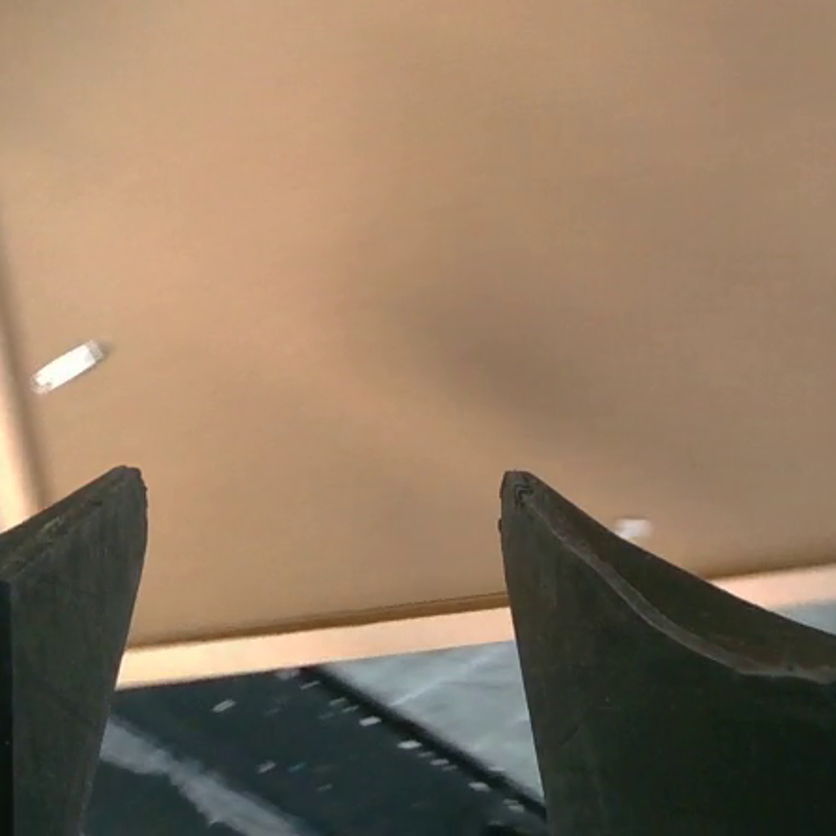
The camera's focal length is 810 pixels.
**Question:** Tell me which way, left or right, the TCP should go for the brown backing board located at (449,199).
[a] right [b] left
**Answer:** a

